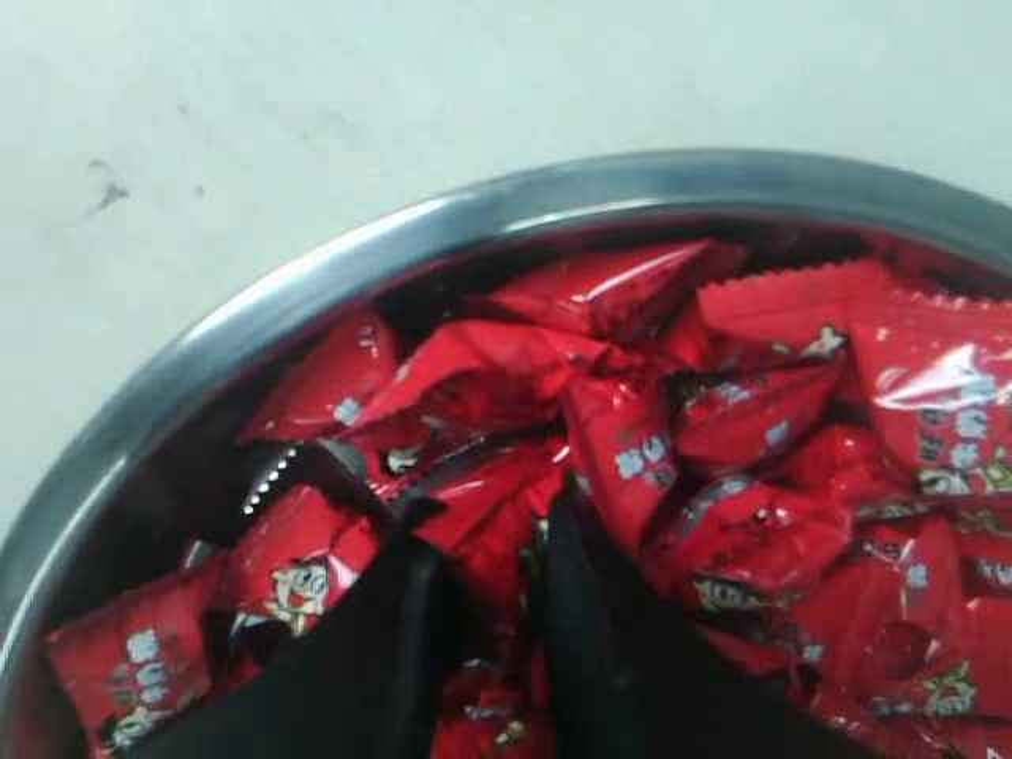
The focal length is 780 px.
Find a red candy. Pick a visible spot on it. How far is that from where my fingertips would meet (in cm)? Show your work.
Where the fingertips would meet: pixel (499, 554), depth ≈ 12.0 cm
Red candy: pixel (321, 396), depth ≈ 11.6 cm
Forward = object depth − fingertip depth = 11.6 − 12.0 = -0.4 cm
Right of the fingertips ≈ -2.6 cm
Down from the fingertips ≈ -2.5 cm
Distance = √(forward² + right² + down²) = √((-0.4)² + (-2.6)² + (-2.5)²) = 3.6 cm
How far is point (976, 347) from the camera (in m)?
0.11
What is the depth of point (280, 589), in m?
0.14
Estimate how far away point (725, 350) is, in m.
0.12
